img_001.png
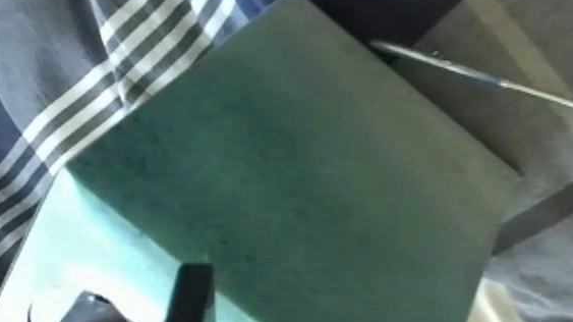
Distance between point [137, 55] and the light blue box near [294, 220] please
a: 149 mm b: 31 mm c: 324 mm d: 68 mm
a
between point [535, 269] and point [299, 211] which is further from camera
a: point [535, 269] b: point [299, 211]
a
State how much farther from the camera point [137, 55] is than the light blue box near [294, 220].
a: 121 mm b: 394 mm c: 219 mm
a
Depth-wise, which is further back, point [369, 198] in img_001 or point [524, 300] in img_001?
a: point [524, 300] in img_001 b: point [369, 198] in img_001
a
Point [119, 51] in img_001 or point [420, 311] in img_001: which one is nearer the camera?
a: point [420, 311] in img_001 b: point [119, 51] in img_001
a
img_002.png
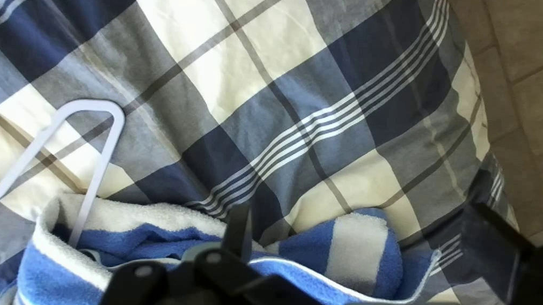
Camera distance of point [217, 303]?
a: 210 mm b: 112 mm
b
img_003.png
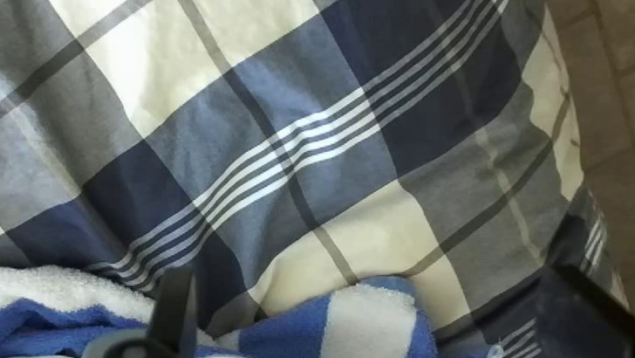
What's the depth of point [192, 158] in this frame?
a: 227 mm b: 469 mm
b
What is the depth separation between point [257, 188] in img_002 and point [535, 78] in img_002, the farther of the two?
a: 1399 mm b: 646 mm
b
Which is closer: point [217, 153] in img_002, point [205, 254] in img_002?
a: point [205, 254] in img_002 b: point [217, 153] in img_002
a
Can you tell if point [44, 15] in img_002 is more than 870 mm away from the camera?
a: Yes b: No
b
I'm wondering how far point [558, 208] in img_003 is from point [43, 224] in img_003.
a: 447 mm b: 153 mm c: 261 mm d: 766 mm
a
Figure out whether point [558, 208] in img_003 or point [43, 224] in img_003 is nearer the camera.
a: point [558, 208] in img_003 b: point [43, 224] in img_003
b
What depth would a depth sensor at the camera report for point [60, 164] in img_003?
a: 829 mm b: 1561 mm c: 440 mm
c
